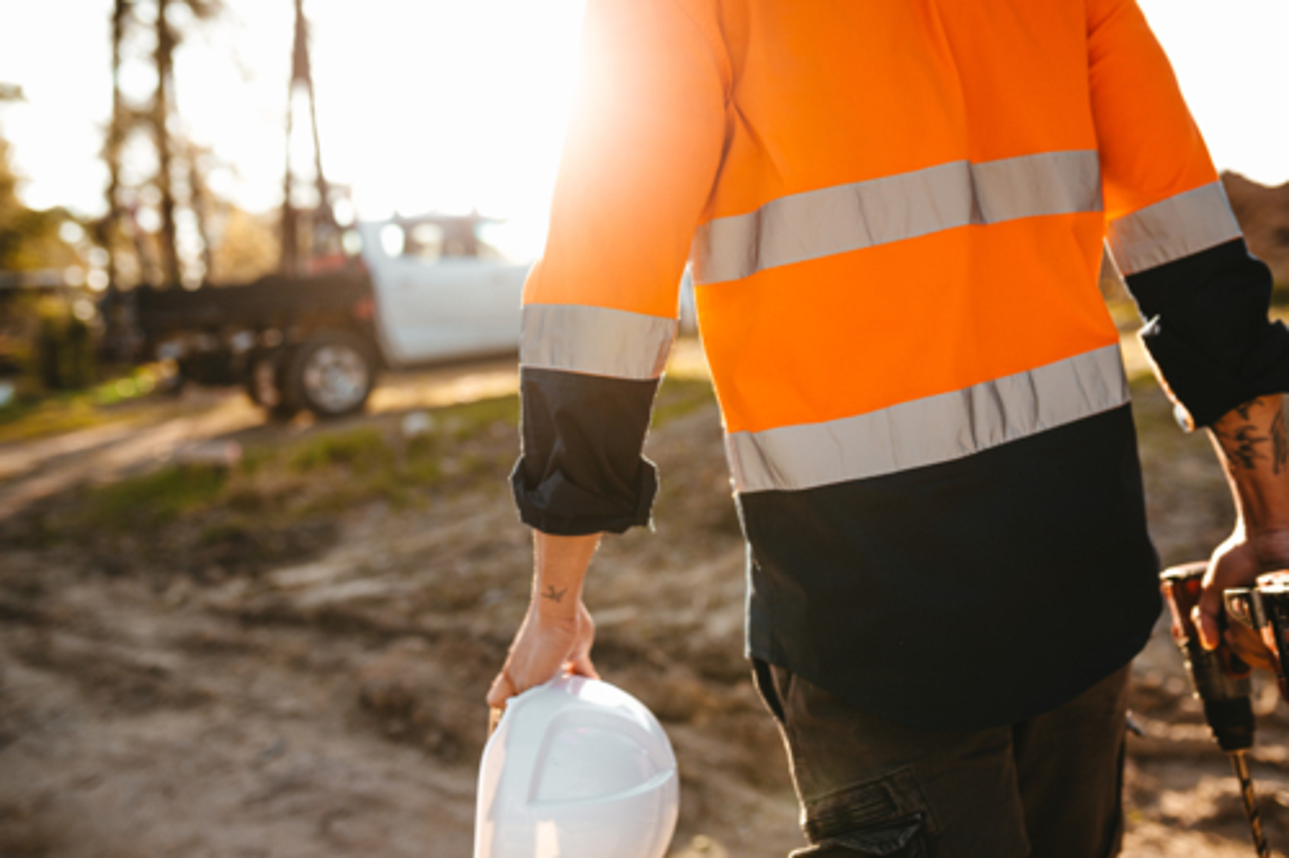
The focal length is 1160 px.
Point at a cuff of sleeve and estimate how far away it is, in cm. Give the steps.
Position in the image: (581, 506)
Edge pixels: (516, 503), (650, 506)
Size in pixels = sqrt((650 - 516)^2 + (506 - 503)^2) = 134 px
Actual size ≈ 14.2 cm
Distance = focal length * actual size / size in pixels = 1160 * 14.2 / 134 = 122.9 cm
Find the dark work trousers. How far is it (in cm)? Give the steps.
Position in the image: (952, 779)
Edge pixels: (792, 769), (1120, 789)
Size in pixels = sqrt((1120 - 792)^2 + (789 - 769)^2) = 329 px
Actual size ≈ 35.6 cm
Distance = focal length * actual size / size in pixels = 1160 * 35.6 / 329 = 125.5 cm
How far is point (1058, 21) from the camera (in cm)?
132.8
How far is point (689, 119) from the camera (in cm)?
119.6
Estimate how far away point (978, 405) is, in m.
1.243
